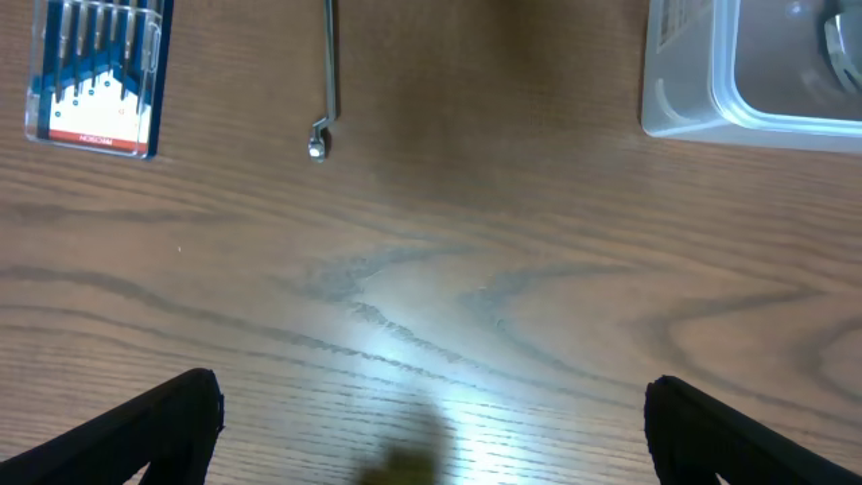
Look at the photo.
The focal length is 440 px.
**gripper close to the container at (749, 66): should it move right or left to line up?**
right

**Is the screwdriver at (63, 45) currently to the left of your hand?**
yes

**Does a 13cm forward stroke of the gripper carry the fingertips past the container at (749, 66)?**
no

